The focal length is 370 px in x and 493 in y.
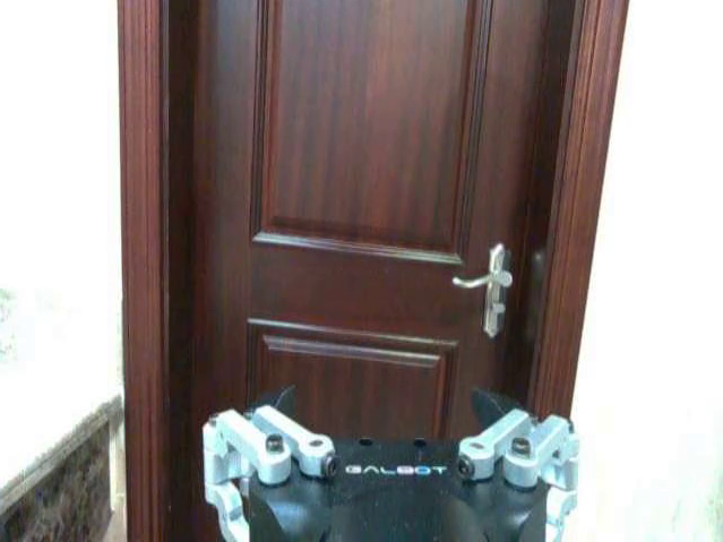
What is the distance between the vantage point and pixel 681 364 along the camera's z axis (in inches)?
26.20

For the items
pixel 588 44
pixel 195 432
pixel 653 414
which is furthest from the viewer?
pixel 195 432

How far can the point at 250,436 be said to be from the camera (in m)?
0.141

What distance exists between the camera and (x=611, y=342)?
0.664 metres

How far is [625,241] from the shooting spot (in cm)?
64.6

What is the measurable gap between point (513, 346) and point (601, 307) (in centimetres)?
16.4

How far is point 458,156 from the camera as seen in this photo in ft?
2.382

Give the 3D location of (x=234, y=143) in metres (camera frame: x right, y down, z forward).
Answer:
(-0.252, -0.190, 0.733)

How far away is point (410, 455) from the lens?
13.9 cm

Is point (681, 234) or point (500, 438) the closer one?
point (500, 438)

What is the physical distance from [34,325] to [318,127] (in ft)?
1.920

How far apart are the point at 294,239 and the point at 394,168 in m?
0.227

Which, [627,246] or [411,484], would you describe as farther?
[627,246]

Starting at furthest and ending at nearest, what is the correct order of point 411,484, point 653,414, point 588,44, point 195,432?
point 195,432 → point 653,414 → point 588,44 → point 411,484

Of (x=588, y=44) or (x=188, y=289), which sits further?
(x=188, y=289)

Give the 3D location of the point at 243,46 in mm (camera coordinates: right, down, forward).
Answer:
(-228, -324, 714)

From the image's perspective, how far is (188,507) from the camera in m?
0.792

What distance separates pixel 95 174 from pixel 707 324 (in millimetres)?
1119

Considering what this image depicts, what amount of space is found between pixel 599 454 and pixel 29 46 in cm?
115.8

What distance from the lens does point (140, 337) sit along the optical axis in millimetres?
669

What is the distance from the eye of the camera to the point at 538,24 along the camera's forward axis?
0.696 metres

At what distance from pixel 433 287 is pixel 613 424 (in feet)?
1.250

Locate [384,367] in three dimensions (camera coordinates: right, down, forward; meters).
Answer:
(0.046, 0.150, 0.771)
